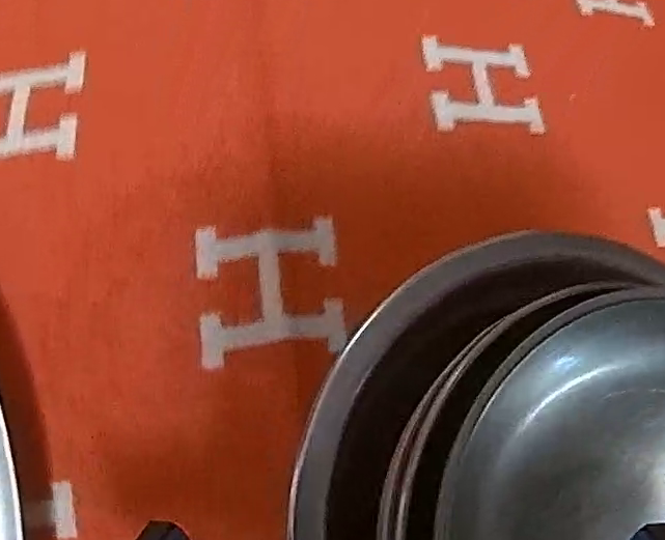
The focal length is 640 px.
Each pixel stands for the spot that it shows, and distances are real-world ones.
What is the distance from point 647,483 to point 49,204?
0.628 ft

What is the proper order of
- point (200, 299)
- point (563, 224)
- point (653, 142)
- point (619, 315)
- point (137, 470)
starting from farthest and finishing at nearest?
point (653, 142), point (563, 224), point (200, 299), point (137, 470), point (619, 315)

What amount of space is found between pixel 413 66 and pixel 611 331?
144 millimetres

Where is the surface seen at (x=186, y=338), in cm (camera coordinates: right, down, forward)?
(-4.3, 1.9, 18.5)

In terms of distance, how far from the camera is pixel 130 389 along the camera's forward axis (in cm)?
17.7

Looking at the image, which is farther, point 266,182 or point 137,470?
point 266,182

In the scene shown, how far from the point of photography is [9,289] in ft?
0.592

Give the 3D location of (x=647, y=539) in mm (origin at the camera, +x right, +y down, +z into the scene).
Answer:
(55, 46, 94)

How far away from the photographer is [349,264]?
0.202 m

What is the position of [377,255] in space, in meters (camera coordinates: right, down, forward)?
(0.014, -0.005, 0.205)

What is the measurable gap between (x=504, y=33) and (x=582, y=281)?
0.473 ft

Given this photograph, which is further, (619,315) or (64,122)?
(64,122)

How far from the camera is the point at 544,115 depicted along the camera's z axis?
241 millimetres

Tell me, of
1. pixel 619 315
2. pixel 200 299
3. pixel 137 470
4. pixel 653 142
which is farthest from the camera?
pixel 653 142

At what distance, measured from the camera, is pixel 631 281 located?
160 millimetres

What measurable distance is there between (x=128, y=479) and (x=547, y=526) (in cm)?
11.3

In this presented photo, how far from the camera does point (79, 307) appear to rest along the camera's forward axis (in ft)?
0.599

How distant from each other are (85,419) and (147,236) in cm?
5.9

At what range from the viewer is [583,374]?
0.435ft

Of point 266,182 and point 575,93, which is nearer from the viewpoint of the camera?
point 266,182

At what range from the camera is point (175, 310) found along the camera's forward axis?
188mm

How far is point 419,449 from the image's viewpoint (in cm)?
12.0

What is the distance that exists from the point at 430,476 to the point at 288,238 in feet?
0.335
